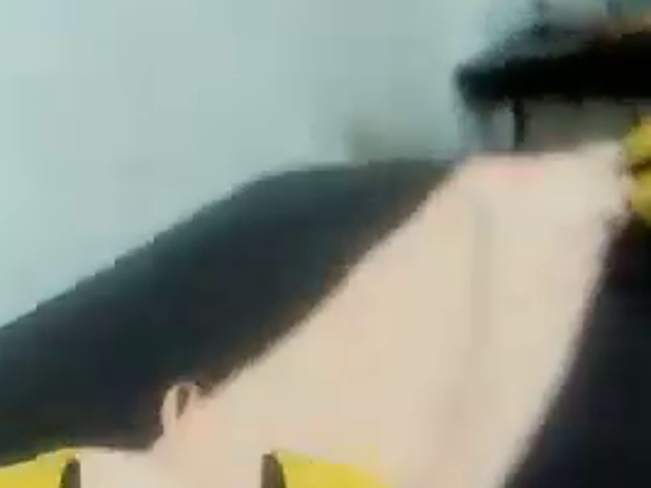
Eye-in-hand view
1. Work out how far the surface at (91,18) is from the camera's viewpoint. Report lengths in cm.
56.2 centimeters.
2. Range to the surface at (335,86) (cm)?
92.1 centimeters.
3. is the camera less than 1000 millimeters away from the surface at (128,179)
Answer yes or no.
Yes.
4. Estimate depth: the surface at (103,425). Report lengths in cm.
27.3 centimeters.
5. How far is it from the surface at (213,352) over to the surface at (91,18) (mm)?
486 millimeters.
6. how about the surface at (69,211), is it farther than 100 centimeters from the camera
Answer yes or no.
No.
